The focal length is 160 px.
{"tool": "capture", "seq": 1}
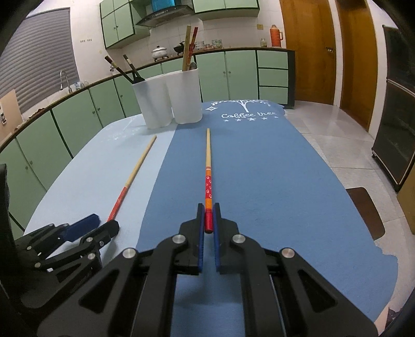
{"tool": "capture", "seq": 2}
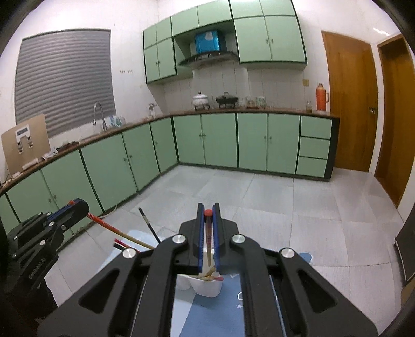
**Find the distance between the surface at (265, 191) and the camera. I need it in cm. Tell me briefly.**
Maybe 156.6 cm.

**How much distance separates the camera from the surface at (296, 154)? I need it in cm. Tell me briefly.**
Its depth is about 159.2 cm.

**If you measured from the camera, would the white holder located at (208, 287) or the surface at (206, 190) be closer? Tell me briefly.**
The closer one is the white holder located at (208, 287).

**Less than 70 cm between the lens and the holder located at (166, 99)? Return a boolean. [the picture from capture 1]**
true

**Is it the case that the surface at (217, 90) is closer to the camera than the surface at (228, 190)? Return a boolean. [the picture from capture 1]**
false

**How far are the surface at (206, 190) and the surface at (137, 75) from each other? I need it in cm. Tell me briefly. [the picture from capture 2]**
My estimate is 208.1 cm.

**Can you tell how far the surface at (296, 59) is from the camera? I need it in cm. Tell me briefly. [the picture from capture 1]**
166.5 cm or so.

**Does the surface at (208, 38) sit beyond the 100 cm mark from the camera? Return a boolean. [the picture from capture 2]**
true

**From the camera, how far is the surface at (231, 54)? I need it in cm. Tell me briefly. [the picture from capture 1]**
Around 147.3 cm.

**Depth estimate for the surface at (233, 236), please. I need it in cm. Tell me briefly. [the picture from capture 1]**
8.0 cm, roughly.

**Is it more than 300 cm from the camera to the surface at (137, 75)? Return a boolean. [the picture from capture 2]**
false

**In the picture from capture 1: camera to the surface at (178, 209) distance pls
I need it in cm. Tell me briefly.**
I'd say 16.9 cm.

